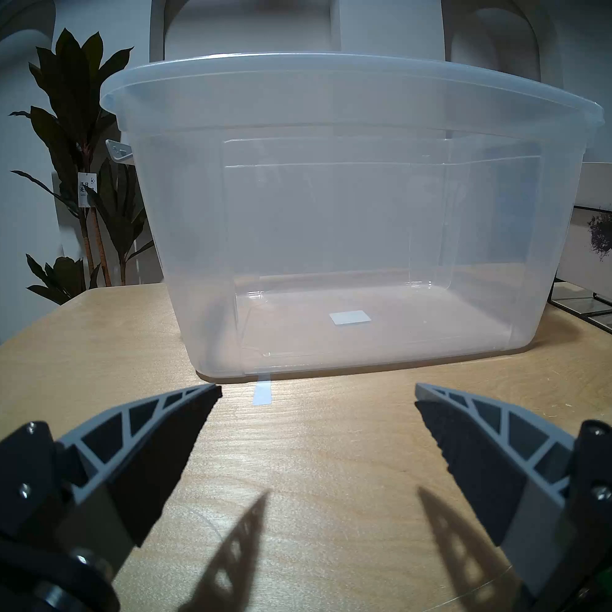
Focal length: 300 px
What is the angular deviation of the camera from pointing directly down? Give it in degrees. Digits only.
69
